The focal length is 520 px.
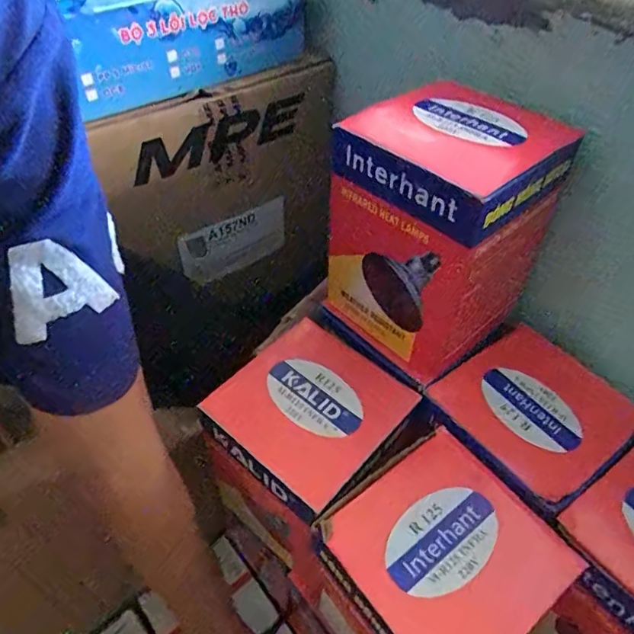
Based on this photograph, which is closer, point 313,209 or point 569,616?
point 569,616

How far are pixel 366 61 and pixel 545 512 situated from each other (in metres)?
0.42

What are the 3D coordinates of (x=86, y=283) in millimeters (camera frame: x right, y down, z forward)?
(-121, -18, 275)

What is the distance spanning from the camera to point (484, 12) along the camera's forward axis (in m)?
0.38

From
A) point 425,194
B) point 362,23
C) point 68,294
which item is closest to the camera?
point 68,294

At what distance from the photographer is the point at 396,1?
0.44m

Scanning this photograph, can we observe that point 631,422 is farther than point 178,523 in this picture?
No

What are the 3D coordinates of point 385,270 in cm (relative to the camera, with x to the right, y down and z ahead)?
(5.0, -3.4, 37.7)

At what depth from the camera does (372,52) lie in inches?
19.26

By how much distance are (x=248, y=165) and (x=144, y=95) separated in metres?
0.13

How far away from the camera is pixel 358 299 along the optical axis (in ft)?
1.38

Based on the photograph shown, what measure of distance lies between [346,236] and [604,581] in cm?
28.0

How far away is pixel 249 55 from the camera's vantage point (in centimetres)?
49.0

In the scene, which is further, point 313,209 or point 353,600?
point 313,209

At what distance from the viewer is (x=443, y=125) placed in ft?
1.16

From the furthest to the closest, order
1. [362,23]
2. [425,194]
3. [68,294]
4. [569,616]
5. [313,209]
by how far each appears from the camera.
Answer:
1. [313,209]
2. [362,23]
3. [569,616]
4. [425,194]
5. [68,294]

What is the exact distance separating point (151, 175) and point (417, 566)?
385 mm

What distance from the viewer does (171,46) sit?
446 mm

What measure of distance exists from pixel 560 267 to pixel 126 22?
1.330ft

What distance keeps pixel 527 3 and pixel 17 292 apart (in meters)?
0.36

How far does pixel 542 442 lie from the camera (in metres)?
0.37

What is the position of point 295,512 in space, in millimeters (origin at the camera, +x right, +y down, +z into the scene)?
(-15, 134, 359)

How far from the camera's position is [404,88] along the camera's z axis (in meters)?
0.49
